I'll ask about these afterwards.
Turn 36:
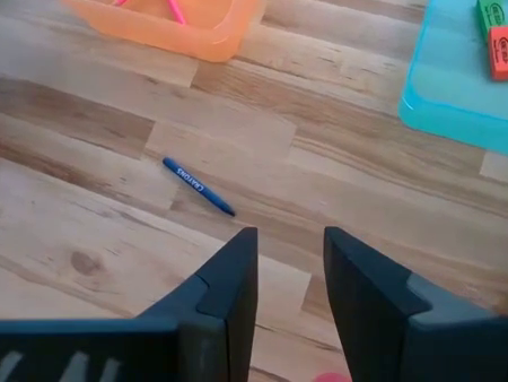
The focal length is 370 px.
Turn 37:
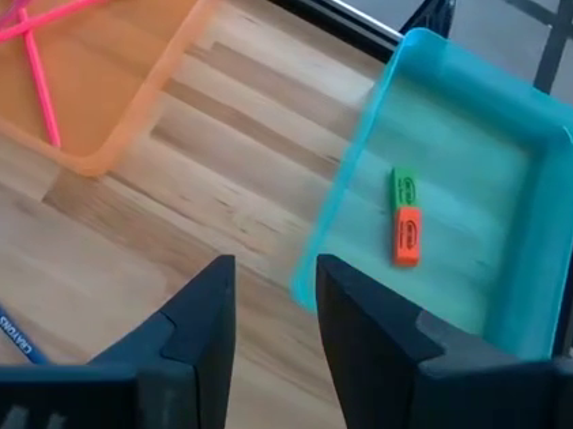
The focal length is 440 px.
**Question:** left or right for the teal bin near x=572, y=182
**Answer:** right

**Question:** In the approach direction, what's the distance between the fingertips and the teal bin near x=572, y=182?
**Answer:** roughly 262 millimeters

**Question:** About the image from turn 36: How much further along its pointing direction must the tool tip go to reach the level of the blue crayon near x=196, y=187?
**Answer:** roughly 224 millimeters

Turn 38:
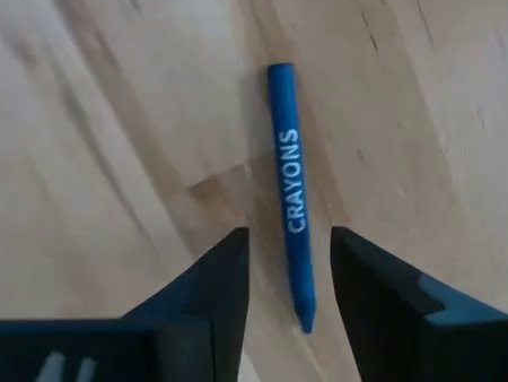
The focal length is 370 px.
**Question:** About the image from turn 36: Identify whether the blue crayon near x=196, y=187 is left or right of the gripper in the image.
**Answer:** left

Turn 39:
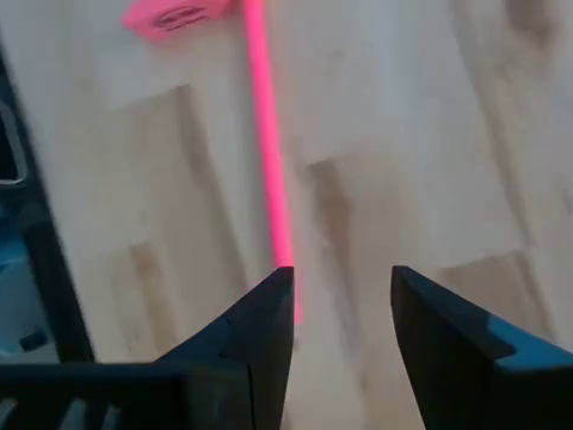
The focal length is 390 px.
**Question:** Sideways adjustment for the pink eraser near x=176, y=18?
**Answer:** 76 millimeters to the left

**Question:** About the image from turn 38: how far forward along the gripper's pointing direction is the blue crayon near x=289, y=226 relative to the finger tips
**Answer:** roughly 6 millimeters

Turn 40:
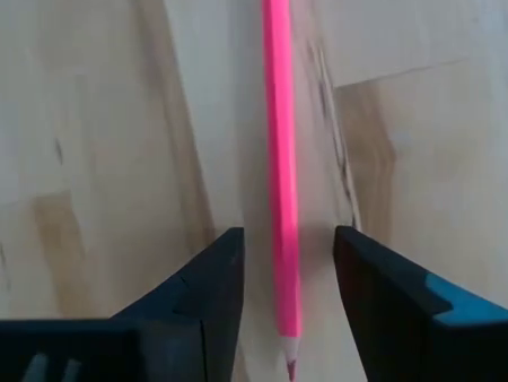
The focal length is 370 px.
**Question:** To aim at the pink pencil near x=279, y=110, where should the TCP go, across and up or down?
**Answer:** 5 millimeters to the left, 38 millimeters up

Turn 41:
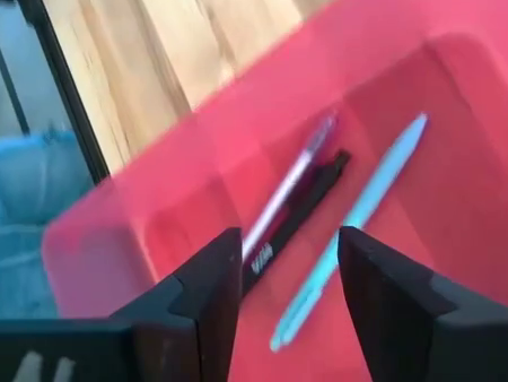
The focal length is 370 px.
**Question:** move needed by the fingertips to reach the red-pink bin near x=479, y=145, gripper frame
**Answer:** 80 millimeters to the right, 16 millimeters up, 51 millimeters forward

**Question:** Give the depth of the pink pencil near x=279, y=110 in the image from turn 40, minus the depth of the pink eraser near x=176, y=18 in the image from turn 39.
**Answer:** -81 millimeters

